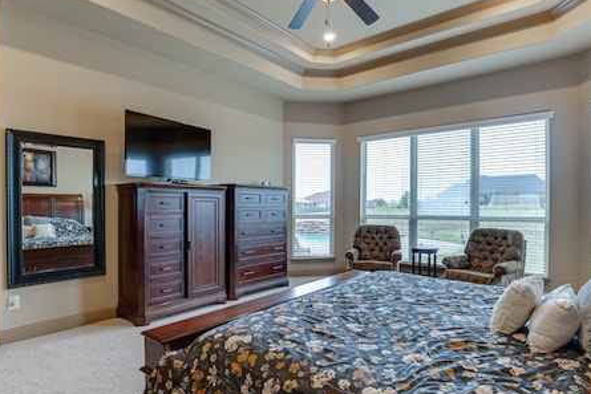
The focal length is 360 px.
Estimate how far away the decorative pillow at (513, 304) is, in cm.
167.7
